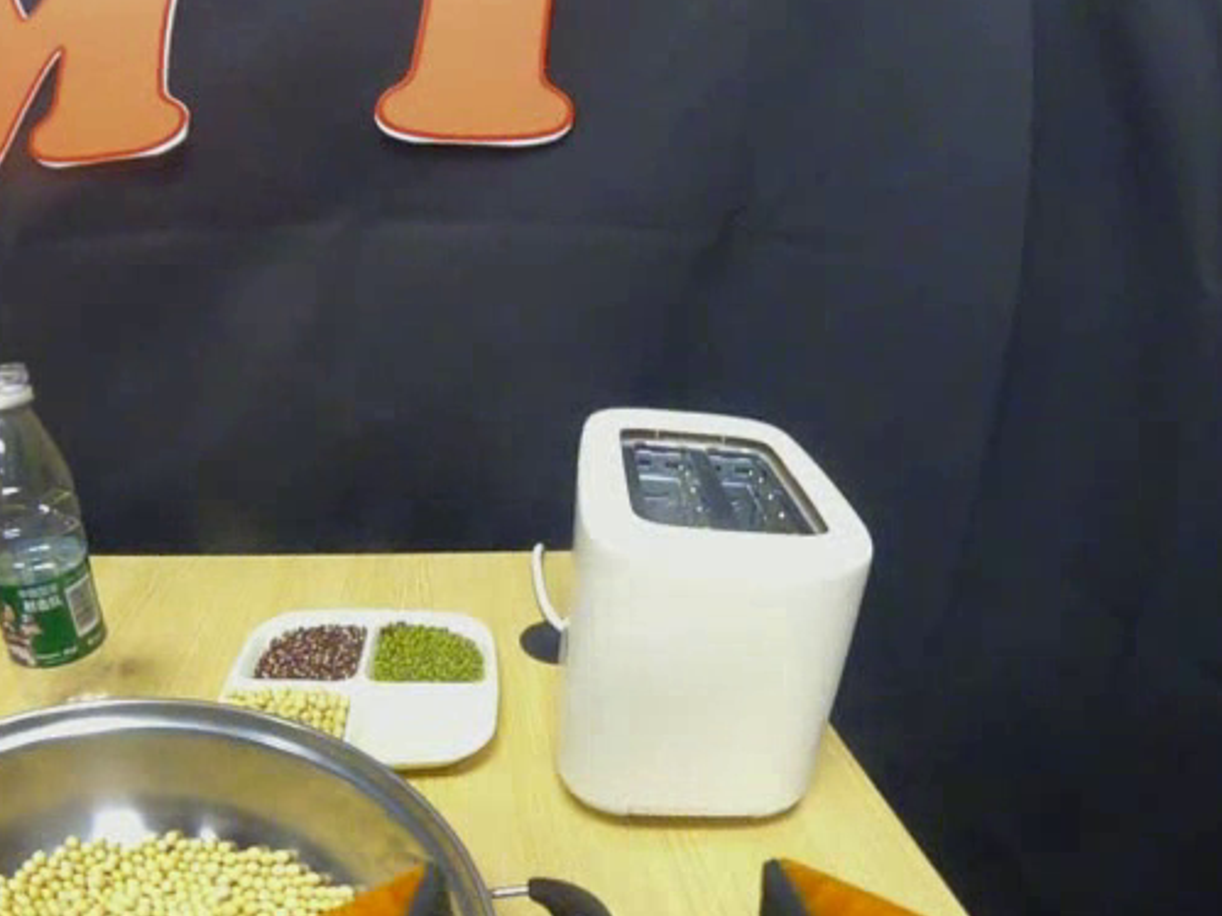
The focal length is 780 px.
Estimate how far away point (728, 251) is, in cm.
62.5
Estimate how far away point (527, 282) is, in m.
0.619
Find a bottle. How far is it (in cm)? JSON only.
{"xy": [30, 540], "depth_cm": 31.1}
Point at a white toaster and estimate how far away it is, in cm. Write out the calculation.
Location: (716, 535)
Edges: (572, 606), (853, 631)
Size in pixels = √((853 - 572)² + (631 - 606)²) = 282 px
Real size ≈ 11.5 cm
Distance from the camera = focal length × real size / size in pixels = 780 × 11.5 / 282 = 31.8 cm
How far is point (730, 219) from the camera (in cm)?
61.4
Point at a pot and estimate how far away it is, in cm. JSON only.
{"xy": [116, 767], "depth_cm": 27.1}
